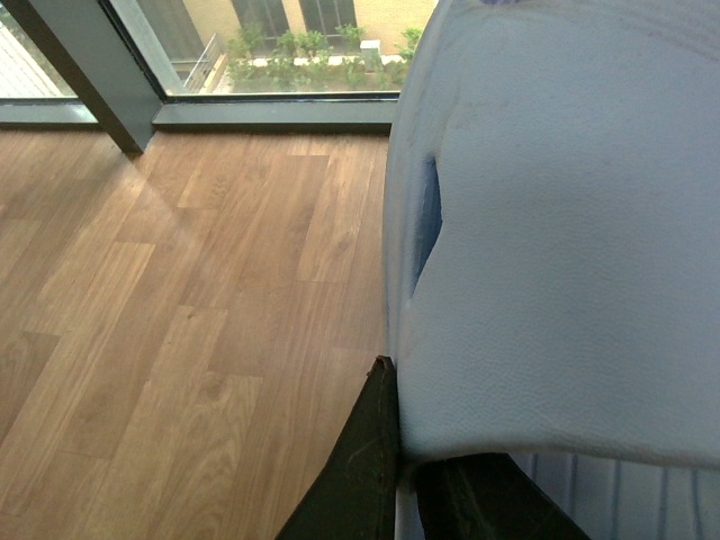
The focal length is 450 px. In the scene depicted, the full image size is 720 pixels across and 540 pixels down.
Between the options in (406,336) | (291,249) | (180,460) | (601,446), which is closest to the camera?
(601,446)

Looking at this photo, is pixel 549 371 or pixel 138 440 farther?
pixel 138 440

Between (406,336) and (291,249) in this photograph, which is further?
(291,249)

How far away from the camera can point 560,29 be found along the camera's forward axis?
88 millimetres

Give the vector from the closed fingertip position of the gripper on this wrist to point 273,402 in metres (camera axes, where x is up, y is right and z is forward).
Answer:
(-0.169, -0.137, 0.576)

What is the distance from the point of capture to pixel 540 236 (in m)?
0.070

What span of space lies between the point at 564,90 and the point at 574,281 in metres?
0.037

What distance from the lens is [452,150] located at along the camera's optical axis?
8.4 cm

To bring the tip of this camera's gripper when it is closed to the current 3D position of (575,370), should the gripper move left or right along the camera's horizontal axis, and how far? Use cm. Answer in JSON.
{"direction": "right", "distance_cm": 2.2}

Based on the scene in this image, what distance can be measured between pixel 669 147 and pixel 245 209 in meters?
0.898

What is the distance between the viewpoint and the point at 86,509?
64.1 cm

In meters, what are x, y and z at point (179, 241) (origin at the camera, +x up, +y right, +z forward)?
(0.070, -0.360, 0.899)

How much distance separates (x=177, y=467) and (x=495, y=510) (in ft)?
2.296

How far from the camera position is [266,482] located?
614 millimetres

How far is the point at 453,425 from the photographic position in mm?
70

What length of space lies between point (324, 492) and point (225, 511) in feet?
2.090

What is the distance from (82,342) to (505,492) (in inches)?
35.87

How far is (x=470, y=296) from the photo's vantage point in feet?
0.237

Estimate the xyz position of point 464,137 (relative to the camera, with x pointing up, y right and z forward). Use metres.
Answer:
(0.026, 0.020, 0.084)

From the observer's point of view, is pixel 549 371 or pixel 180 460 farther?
pixel 180 460

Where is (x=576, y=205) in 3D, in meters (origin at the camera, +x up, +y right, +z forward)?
(0.011, 0.035, 0.071)

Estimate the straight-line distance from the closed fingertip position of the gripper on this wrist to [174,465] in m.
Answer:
0.667

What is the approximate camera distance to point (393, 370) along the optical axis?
0.083 metres

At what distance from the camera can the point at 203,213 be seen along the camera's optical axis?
933mm

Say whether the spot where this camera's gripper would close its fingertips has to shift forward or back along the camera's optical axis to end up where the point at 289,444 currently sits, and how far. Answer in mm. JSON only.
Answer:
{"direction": "forward", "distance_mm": 535}

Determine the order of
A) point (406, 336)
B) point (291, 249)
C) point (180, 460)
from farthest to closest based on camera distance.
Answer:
point (291, 249) > point (180, 460) > point (406, 336)
